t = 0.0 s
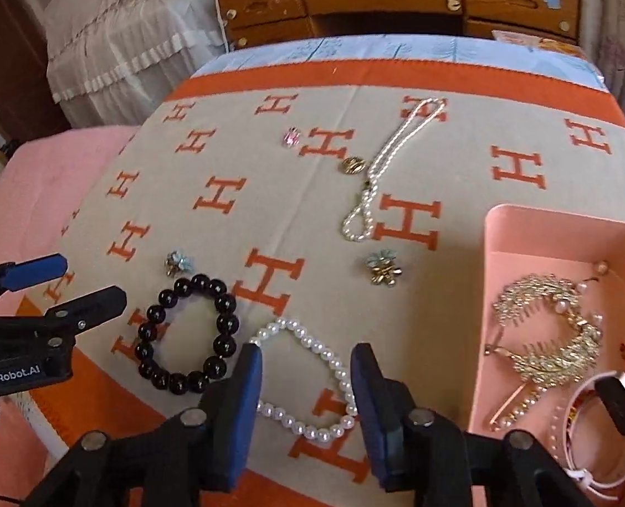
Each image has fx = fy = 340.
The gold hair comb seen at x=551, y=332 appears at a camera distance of 16 centimetres.
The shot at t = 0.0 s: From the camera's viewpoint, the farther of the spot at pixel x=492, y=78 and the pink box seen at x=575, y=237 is the spot at pixel x=492, y=78.
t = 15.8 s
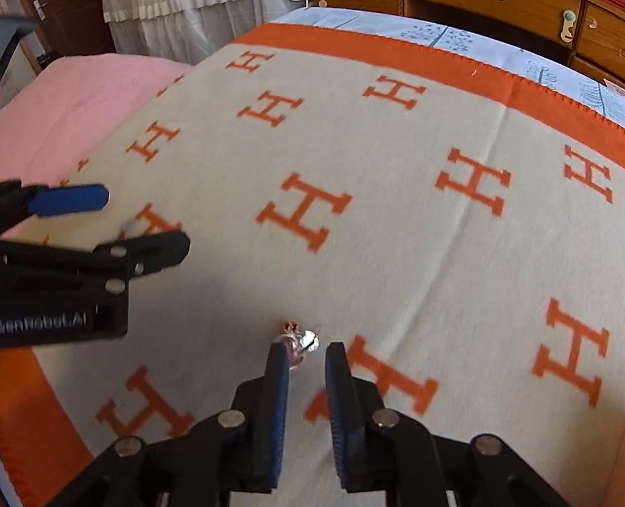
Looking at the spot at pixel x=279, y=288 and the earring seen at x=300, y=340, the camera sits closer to the earring seen at x=300, y=340.
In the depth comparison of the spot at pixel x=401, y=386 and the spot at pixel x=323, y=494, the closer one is the spot at pixel x=323, y=494.
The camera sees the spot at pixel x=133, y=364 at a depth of 16 centimetres.
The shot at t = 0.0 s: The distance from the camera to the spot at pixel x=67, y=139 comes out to 97 centimetres.
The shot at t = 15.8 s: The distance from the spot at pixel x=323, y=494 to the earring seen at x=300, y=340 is 7 centimetres.
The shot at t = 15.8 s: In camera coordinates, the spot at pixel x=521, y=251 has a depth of 16 centimetres.
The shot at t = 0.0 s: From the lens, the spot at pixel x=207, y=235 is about 28 centimetres away.
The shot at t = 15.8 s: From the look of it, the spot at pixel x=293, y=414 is 14 centimetres from the camera.
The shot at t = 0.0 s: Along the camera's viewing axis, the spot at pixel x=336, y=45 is 45 centimetres out.
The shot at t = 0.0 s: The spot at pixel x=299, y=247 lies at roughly 25 centimetres from the camera.
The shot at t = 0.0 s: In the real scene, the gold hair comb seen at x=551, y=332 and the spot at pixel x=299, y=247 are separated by 18 centimetres, point to point.
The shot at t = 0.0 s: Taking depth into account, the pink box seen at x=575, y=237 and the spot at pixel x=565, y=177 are 9 centimetres apart.
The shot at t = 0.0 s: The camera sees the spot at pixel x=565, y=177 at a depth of 22 centimetres.
